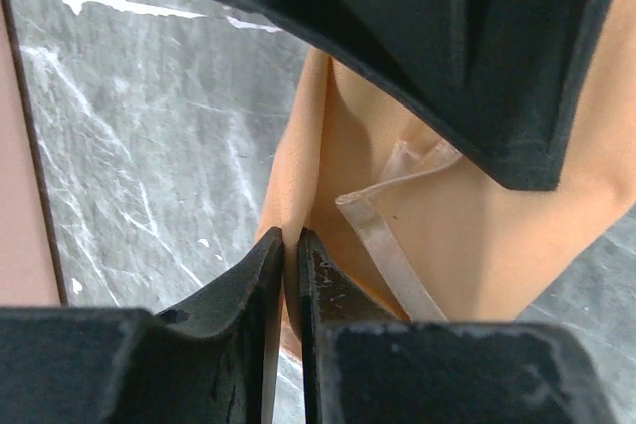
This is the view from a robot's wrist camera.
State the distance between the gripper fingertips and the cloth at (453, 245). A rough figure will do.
5 centimetres

